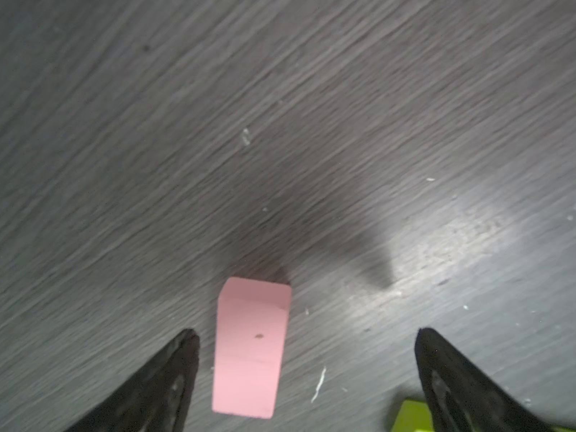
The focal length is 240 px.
The sideways and vertical offset from the gripper's axis to the pink block is two centimetres left and zero centimetres down.
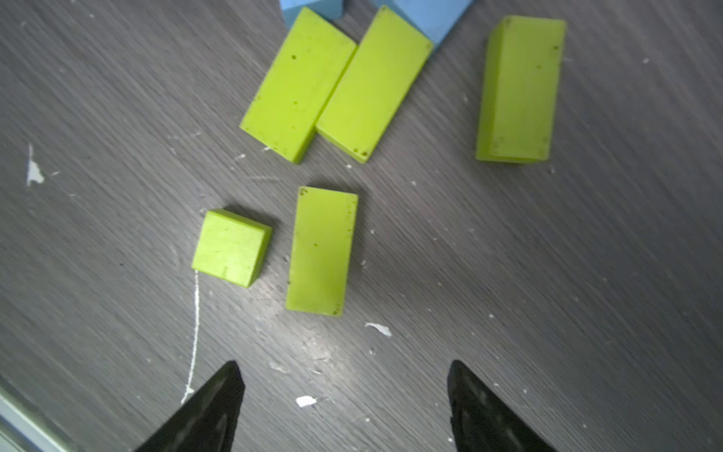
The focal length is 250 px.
The sideways and vertical offset from the gripper's axis to the lime green blocks is two centimetres left and two centimetres up.
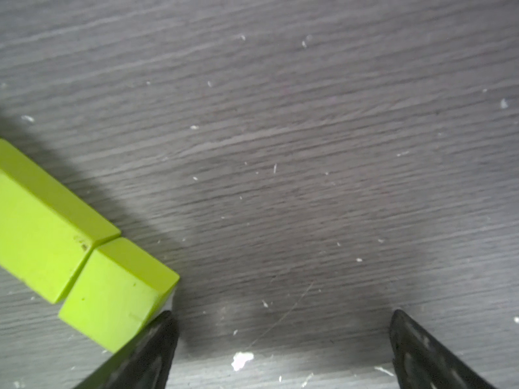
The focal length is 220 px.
The sideways and vertical offset from the gripper's axis to the small end block at pixel (117, 292) is six centimetres left and two centimetres up.
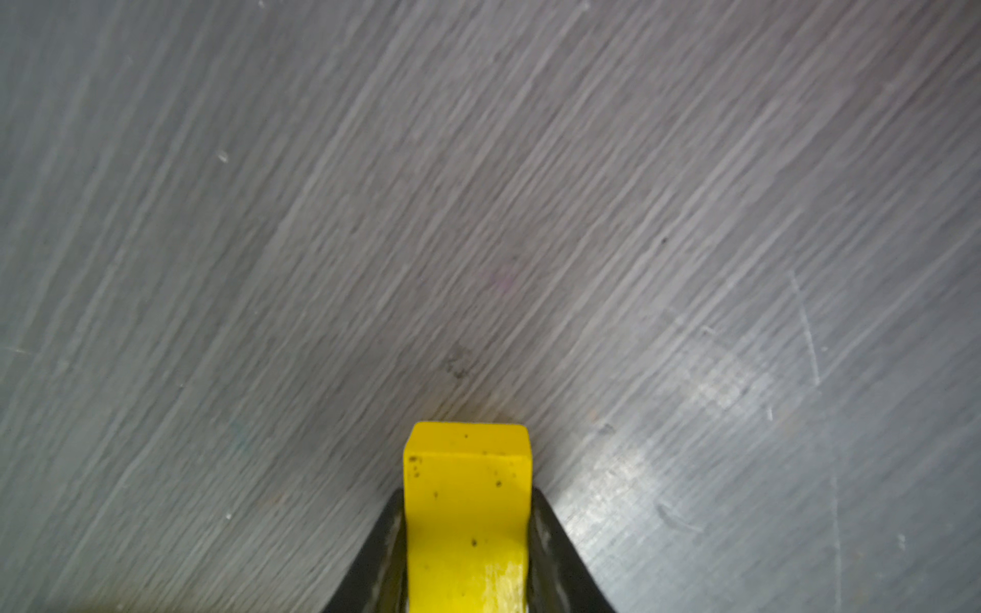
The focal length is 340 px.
The sideways and vertical offset from the gripper's axis to the small yellow block at pixel (466, 478) is zero centimetres left and two centimetres up.
